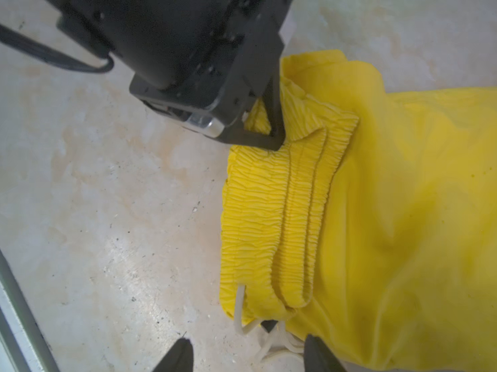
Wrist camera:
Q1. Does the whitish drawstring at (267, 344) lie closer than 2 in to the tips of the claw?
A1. nope

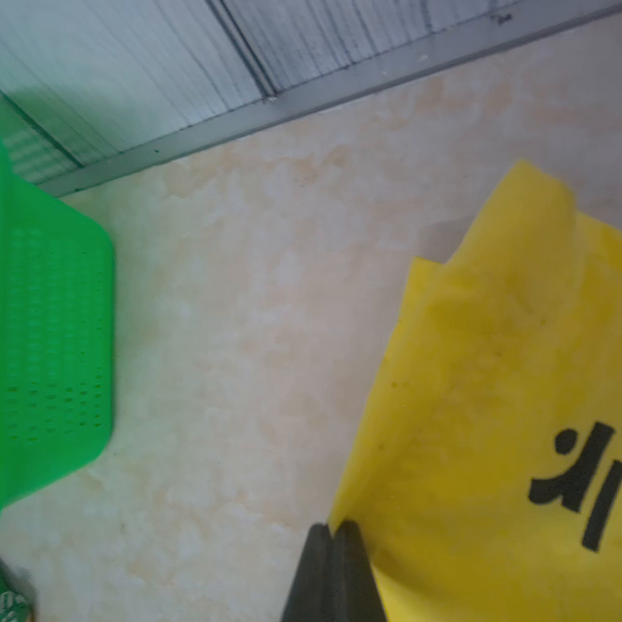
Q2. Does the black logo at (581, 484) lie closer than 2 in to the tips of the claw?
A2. nope

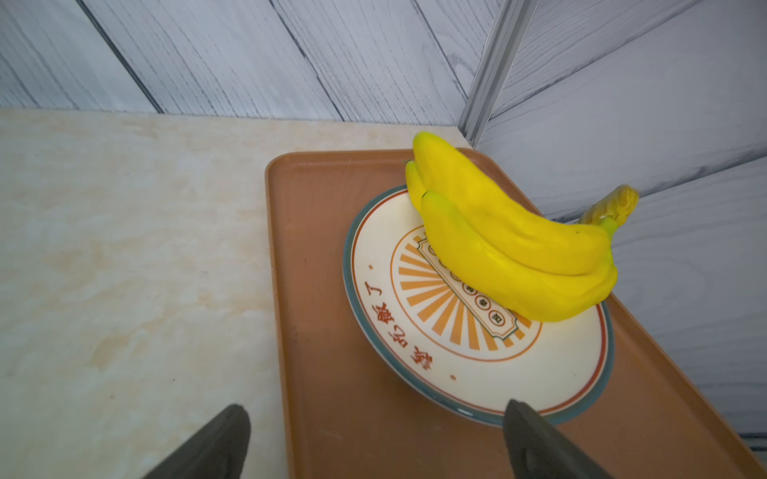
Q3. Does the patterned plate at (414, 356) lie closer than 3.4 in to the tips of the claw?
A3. yep

